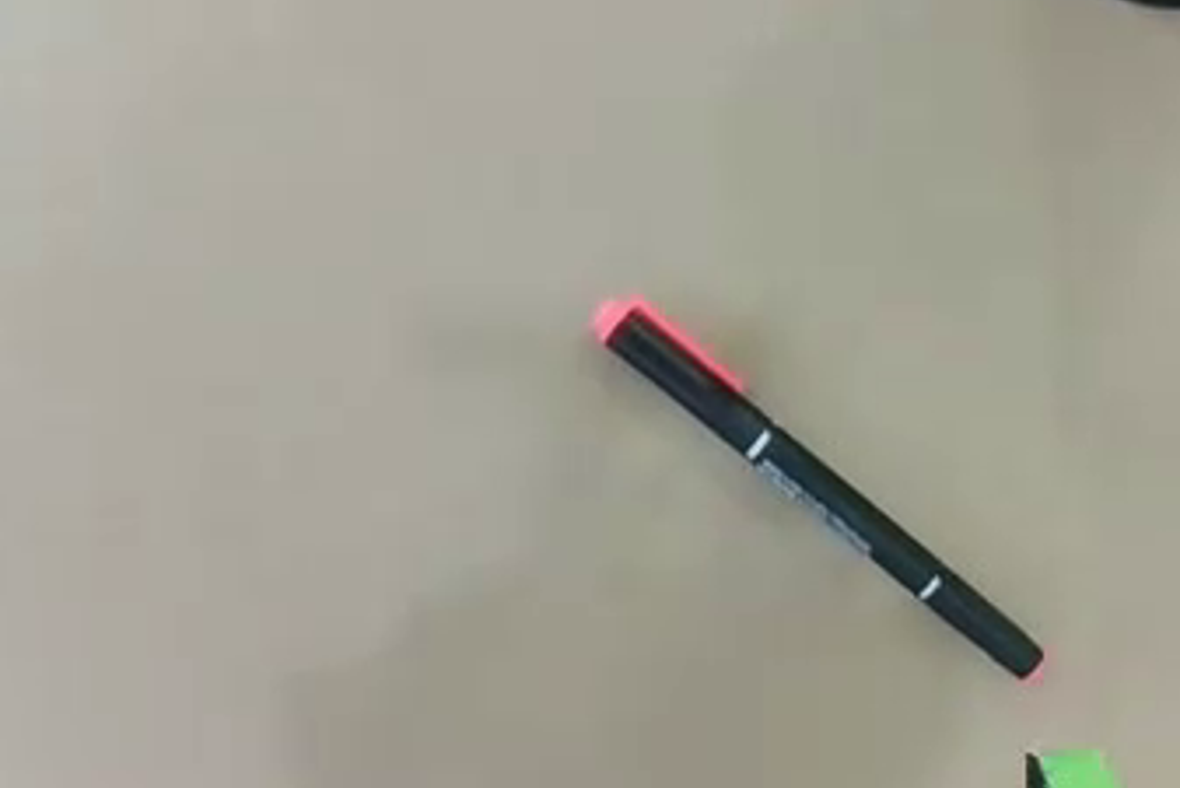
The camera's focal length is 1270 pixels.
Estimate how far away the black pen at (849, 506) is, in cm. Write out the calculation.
Real size ≈ 13.5 cm
Edge pixels: (603, 307), (1041, 662)
Apparent size = sqrt((1041 - 603)^2 + (662 - 307)^2) = 564 px
Depth = focal length * real size / apparent size = 1270 * 13.5 / 564 = 30.4 cm
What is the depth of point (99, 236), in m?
0.31
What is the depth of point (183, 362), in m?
0.31
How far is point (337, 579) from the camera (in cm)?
30.5
